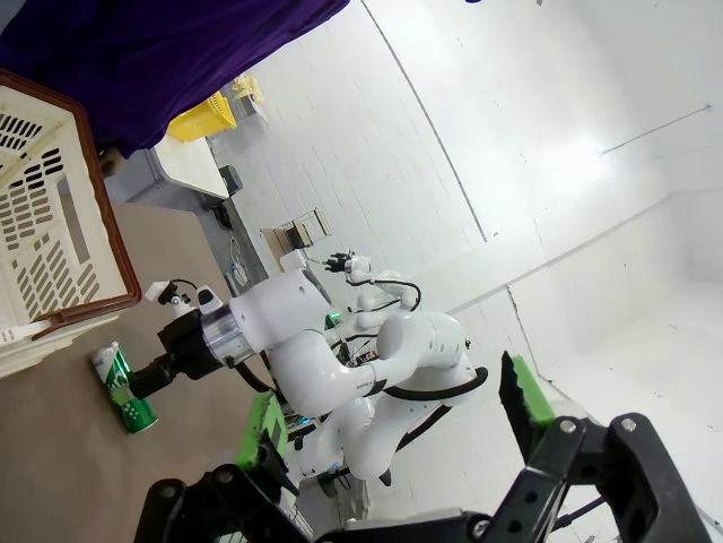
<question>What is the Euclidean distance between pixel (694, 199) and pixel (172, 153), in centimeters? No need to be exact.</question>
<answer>roughly 536 cm</answer>
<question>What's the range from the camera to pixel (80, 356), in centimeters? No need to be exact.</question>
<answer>roughly 48 cm</answer>
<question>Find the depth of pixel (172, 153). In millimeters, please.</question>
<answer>roughly 1208 mm</answer>
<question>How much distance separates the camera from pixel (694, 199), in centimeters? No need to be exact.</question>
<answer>roughly 376 cm</answer>
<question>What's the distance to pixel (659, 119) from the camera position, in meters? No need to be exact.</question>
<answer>roughly 3.77 m</answer>
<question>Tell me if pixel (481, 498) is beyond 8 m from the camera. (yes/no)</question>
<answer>no</answer>
